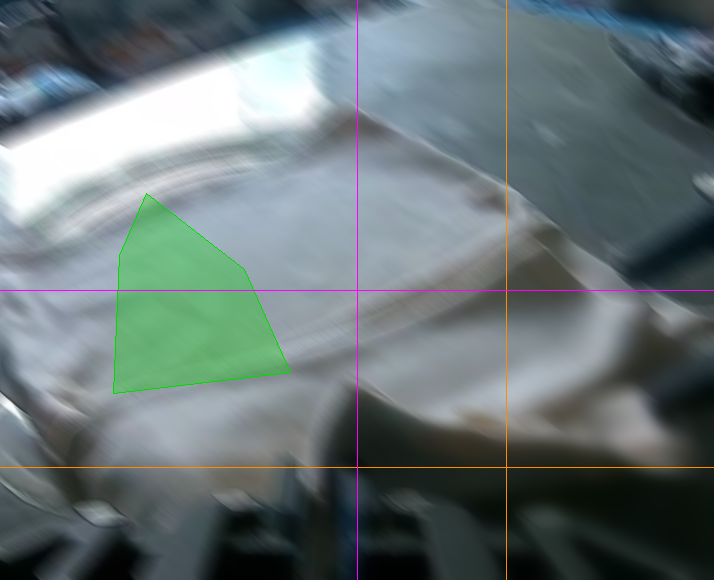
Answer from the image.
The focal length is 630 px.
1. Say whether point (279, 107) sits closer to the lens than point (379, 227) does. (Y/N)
N
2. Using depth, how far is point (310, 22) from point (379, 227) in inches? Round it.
79 inches
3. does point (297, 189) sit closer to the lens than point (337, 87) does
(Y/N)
Y
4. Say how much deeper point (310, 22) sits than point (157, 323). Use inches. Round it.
72 inches
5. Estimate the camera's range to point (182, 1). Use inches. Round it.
75 inches
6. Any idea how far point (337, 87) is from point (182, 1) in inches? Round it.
66 inches
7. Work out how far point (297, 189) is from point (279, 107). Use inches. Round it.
6 inches
